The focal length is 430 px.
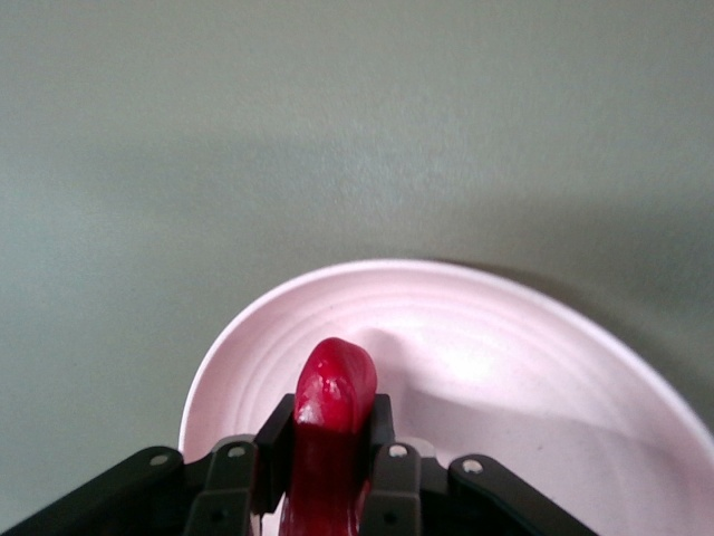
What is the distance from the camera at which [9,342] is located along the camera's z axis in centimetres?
25.5

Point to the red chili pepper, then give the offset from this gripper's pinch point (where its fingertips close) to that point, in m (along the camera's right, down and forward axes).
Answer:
(330, 415), offset (0.002, -0.021, -0.039)

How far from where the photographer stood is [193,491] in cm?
10.7

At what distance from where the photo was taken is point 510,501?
0.096 metres

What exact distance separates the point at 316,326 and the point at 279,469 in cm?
5.2

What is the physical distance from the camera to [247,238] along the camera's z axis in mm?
185

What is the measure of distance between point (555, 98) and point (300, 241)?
0.340 ft

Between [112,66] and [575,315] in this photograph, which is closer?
[575,315]

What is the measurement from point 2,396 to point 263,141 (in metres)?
0.238

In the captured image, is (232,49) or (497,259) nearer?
(497,259)

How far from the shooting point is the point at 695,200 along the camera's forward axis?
0.126m

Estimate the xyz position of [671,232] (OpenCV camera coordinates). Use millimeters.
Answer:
(93, -12, 129)

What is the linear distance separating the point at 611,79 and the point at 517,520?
126 millimetres

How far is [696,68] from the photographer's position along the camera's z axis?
123 mm

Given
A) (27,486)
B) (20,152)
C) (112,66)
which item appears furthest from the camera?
(27,486)

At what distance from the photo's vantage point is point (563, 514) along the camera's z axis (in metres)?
0.093

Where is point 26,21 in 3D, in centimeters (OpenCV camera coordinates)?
(-17.0, -12.8, 21.9)

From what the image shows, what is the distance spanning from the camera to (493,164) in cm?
14.5
